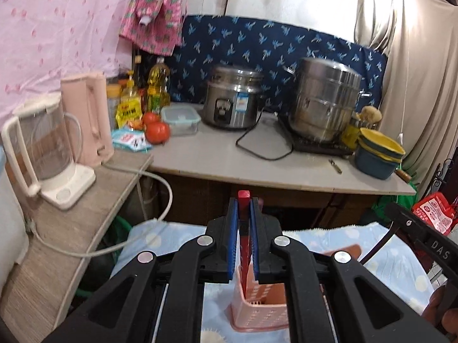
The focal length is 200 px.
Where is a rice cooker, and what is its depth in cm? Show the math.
Location: (232, 98)
Endpoints: (229, 129), (240, 67)
Apparent span = √((240 - 229)² + (129 - 67)²) = 63 px
Physical span ≈ 25.4 cm
Distance = focal length · physical span / apparent span = 200 · 25.4 / 63 = 80.6 cm
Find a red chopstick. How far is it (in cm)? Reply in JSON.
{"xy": [244, 218], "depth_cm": 11.6}
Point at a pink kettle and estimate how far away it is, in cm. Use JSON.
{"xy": [91, 117], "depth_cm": 35.8}
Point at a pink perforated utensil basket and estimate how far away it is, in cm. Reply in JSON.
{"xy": [259, 310], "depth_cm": 16.5}
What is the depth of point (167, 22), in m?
0.721
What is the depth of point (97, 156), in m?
0.411
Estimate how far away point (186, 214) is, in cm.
76.5
